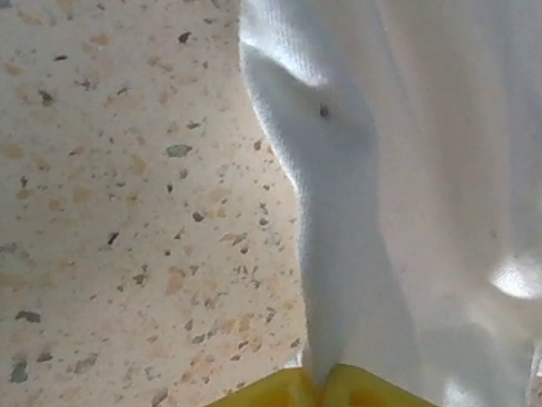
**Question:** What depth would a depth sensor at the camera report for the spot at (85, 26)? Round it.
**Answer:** 4 inches

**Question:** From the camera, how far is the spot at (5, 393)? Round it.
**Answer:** 4 inches

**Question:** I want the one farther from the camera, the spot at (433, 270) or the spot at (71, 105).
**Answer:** the spot at (433, 270)

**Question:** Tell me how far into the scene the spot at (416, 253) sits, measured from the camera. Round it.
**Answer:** 5 inches

